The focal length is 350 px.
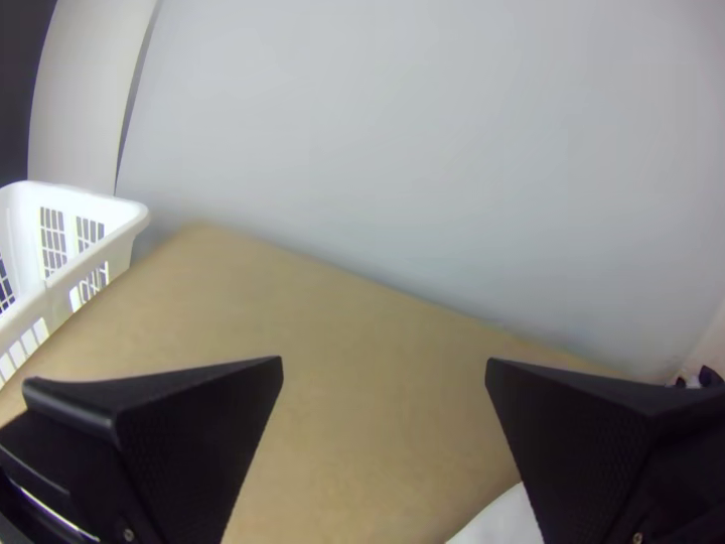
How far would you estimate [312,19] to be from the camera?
21.63 inches

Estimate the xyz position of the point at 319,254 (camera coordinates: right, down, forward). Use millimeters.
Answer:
(-94, -38, 755)

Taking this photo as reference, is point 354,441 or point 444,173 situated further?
point 444,173

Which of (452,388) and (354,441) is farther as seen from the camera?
(452,388)

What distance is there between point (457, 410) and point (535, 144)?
0.52 metres

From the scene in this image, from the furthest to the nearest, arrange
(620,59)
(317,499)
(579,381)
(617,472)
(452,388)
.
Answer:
1. (620,59)
2. (452,388)
3. (317,499)
4. (579,381)
5. (617,472)

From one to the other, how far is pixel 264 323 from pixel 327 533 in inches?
9.44

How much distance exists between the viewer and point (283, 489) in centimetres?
21.9

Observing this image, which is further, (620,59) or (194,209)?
(194,209)

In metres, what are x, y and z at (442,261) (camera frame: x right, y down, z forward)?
(0.169, -0.023, 0.721)

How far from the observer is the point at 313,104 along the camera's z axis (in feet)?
2.05

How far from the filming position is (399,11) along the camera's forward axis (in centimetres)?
52.2

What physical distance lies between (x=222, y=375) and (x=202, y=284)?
1.202 feet

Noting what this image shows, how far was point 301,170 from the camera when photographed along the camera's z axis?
0.68m

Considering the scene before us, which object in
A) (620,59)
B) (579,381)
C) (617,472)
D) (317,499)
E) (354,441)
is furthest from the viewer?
(620,59)

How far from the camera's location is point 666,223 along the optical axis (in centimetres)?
60.1

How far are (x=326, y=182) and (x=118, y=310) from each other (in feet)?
1.58

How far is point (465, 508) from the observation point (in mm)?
245

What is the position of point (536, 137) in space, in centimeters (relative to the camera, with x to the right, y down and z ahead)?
(33.7, -26.7, 58.4)

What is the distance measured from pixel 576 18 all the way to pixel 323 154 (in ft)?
1.99

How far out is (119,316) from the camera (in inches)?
11.70

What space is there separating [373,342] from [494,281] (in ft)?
1.36

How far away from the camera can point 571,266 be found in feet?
2.25
